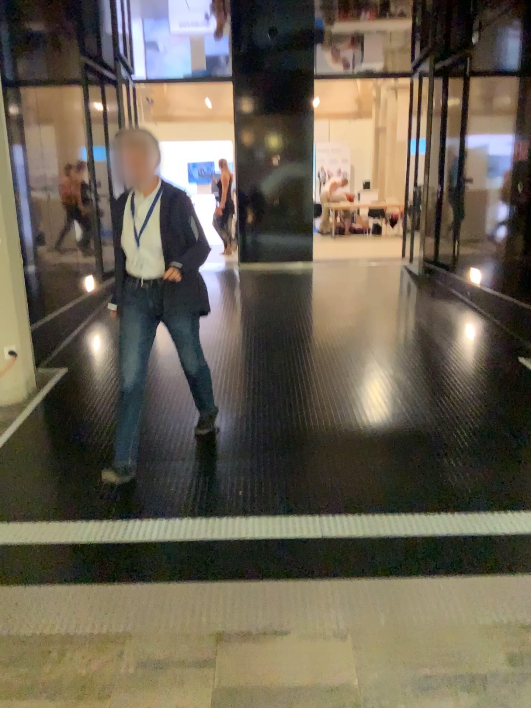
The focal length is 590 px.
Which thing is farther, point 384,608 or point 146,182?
point 146,182

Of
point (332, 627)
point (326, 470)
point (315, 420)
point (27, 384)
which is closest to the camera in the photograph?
point (332, 627)

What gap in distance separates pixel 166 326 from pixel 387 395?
1649mm

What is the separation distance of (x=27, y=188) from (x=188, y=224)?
2.35 m

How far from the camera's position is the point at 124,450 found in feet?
9.67

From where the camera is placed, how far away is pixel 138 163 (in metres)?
2.84

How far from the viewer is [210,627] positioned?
208 centimetres

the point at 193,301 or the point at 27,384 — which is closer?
the point at 193,301

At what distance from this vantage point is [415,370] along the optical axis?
171 inches

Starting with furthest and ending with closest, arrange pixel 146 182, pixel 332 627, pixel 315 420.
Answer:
pixel 315 420 > pixel 146 182 > pixel 332 627

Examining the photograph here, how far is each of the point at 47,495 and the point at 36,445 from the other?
20.8 inches

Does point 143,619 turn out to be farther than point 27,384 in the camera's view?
No

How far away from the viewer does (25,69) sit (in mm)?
4527

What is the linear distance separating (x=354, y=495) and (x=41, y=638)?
1.50 meters

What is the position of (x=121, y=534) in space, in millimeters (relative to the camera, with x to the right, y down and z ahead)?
(-637, 799, 2590)

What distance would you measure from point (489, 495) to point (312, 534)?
0.94 m

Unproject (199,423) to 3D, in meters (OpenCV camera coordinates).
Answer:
(-0.40, 0.42, 3.50)

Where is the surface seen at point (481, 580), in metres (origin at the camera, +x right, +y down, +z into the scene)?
(0.83, 0.89, 2.29)

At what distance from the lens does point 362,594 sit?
2.22m

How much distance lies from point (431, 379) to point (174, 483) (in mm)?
2072

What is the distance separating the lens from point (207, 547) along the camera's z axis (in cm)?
248

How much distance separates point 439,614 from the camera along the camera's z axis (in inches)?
83.7

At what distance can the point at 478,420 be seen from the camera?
11.8ft
